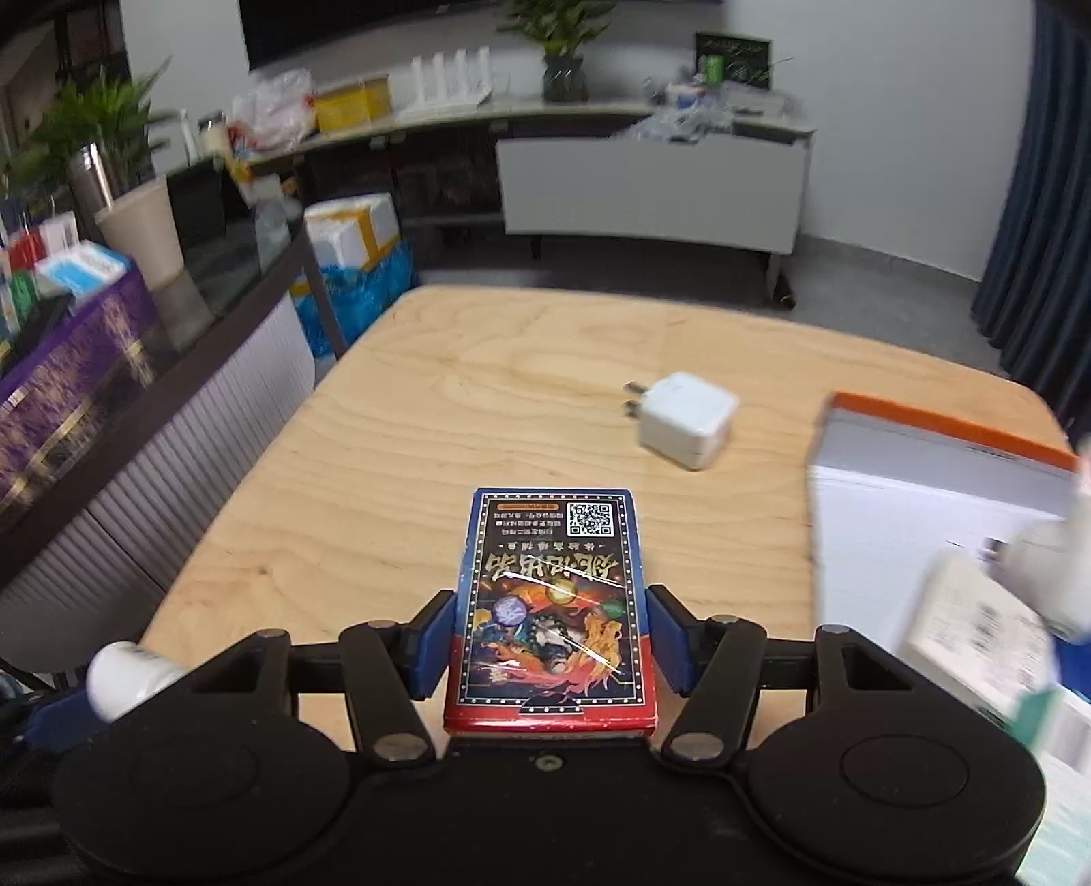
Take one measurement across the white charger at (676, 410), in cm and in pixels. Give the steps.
Actual span ≈ 4.4 cm
Opposite edges: (657, 451), (694, 375)
Span in pixels = √((694 - 657)² + (451 - 375)²) = 85 px
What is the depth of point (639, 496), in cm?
24.7
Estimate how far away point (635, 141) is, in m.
0.788
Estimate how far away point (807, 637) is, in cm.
18.8
